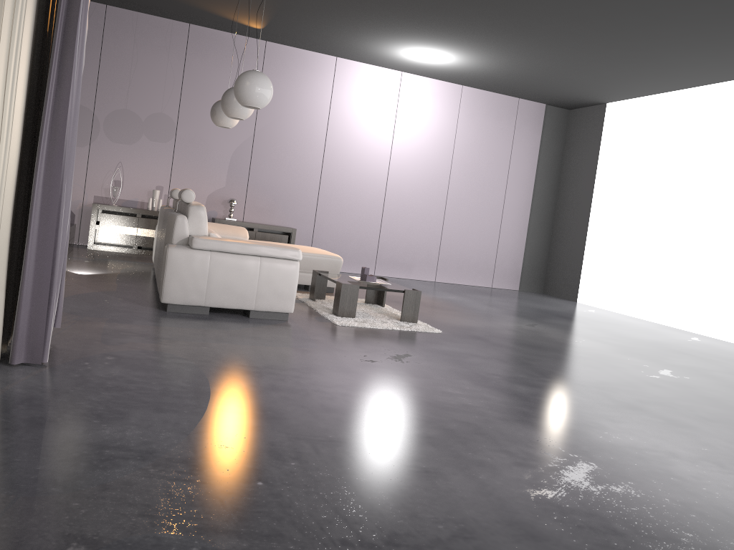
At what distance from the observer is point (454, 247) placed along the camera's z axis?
9737mm

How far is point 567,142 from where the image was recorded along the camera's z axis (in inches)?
402

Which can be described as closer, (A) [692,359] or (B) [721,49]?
(A) [692,359]

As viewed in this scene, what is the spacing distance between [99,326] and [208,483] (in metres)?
2.10

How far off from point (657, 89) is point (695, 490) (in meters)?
7.13

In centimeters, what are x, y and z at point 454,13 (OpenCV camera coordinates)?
(89, -234, 646)

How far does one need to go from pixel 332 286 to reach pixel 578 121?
5.56 meters

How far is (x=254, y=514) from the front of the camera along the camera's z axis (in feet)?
5.51

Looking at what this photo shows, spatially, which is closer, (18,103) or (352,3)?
(18,103)

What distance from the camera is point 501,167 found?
990 cm

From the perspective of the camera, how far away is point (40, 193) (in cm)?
264

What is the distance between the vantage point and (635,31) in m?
6.26

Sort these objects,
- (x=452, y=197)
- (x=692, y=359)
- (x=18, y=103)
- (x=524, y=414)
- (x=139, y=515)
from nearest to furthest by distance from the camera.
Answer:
(x=139, y=515) → (x=18, y=103) → (x=524, y=414) → (x=692, y=359) → (x=452, y=197)

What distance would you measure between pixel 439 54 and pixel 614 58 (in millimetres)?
2087

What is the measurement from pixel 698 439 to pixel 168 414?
2.40 m

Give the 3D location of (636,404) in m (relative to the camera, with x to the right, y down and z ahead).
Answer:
(1.48, 0.89, 3.50)

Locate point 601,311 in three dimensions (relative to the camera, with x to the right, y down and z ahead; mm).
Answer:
(3189, 921, 8651)

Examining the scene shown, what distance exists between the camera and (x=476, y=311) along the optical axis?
6.75m

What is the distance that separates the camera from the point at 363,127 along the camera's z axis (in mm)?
9090

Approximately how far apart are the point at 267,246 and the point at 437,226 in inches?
213

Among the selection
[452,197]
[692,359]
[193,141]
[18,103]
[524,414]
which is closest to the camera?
[18,103]

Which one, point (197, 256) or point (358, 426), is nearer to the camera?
point (358, 426)

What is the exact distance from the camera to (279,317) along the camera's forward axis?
460cm
